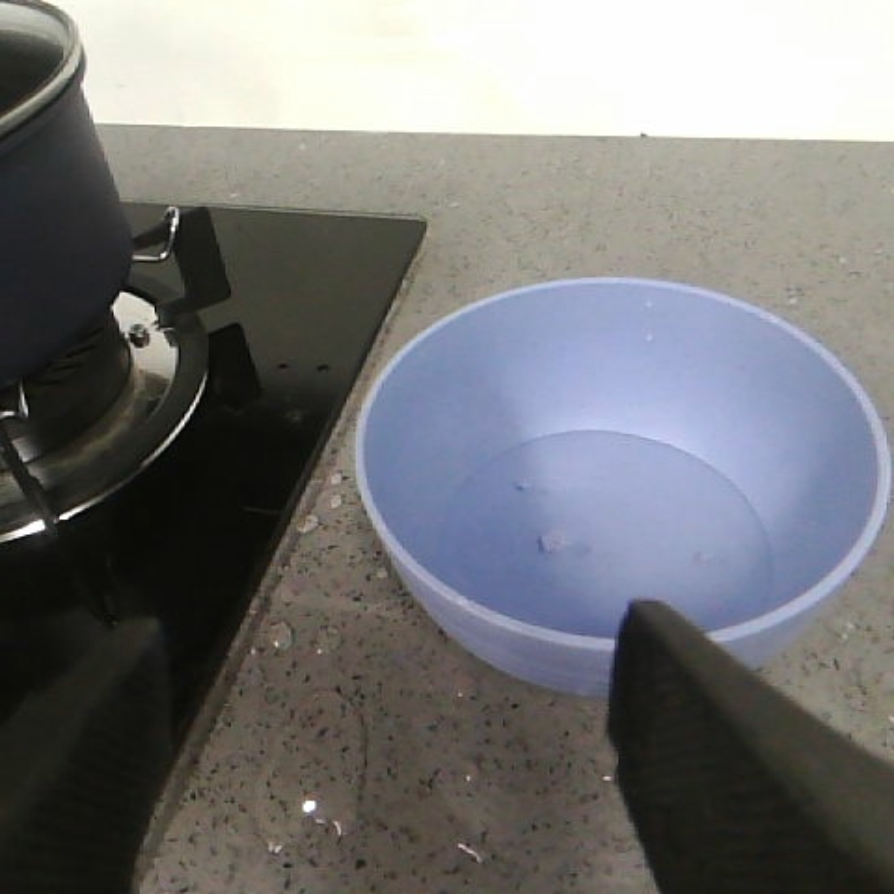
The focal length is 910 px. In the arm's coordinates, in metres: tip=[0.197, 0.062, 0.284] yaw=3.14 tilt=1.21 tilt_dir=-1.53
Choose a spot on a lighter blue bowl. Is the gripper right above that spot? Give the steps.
Lighter blue bowl: pixel (583, 447)
Where the gripper would land: below the image
Error right in the image ≈ 0.055 m
Error up in the image ≈ 0.174 m
Image right, in the arm's axes = (cos(yaw), sin(yaw)) = (cos(3.14), sin(3.14)) = (-1.000, 0.002)
Image up, in the arm's axes = (-sin(yaw), cos(yaw)) = (-0.002, -1.000)
Move = error right × image right + error up × image up = 0.055 × (-1.000, 0.002) + 0.174 × (-0.002, -1.000) = (-0.055, -0.174) m
New position = tip + move = (0.197, 0.062) + (-0.055, -0.174) = (0.142, -0.112) m
Length of the move = √((-0.055)² + (-0.174)²) = 0.182 m
Lined up (within 0.02 m)? 0.182 ≥ 0.02, so no
